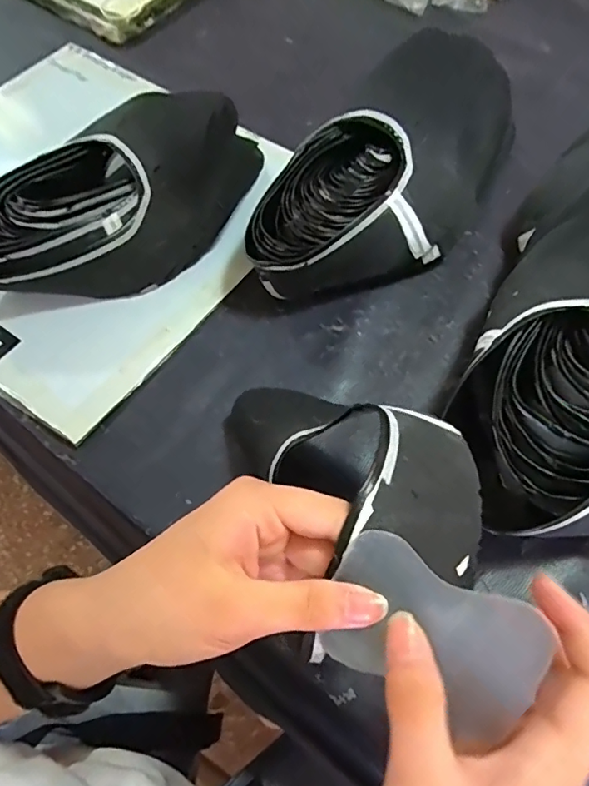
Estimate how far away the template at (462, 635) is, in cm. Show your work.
Opposite edges: (335, 571), (544, 679)
True size ≈ 8.7 cm
Size in pixels = √((544 - 335)² + (679 - 571)²) = 235 px
Focal length ≈ 510 px
Distance from the camera = focal length · true size / size in pixels = 510 · 8.7 / 235 = 18.9 cm
